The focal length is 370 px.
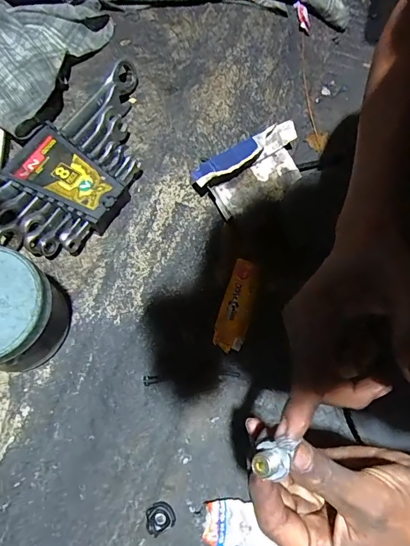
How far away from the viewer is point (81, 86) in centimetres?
51.0

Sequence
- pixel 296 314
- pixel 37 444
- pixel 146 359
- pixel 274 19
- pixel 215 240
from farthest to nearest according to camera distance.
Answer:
pixel 274 19, pixel 215 240, pixel 146 359, pixel 37 444, pixel 296 314

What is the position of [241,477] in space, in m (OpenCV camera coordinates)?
(0.040, 0.226, 0.405)

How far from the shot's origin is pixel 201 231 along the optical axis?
1.540 ft

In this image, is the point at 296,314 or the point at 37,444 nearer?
the point at 296,314

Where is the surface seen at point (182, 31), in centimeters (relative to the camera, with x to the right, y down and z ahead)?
(-3.4, -35.7, 56.1)

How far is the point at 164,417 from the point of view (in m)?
0.414

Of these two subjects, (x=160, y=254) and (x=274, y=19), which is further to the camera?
(x=274, y=19)

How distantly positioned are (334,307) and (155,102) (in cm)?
39.8

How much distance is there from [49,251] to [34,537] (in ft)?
0.939

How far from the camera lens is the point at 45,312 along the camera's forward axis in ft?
1.074

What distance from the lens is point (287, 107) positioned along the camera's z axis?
0.573 meters

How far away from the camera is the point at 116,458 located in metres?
0.385

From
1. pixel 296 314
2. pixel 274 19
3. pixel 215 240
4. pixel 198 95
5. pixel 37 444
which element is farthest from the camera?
pixel 274 19

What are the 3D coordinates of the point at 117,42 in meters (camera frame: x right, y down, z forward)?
(-0.128, -0.333, 0.546)

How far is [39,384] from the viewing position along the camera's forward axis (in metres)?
0.376

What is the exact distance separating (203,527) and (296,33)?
693 mm

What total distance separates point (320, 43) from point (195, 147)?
31.3 cm

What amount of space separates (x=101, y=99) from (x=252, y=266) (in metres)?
0.284

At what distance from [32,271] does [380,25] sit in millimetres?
697

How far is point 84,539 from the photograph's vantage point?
35.5 cm

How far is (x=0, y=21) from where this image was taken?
18.75 inches

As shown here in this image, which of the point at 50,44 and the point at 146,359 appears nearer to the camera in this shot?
the point at 146,359
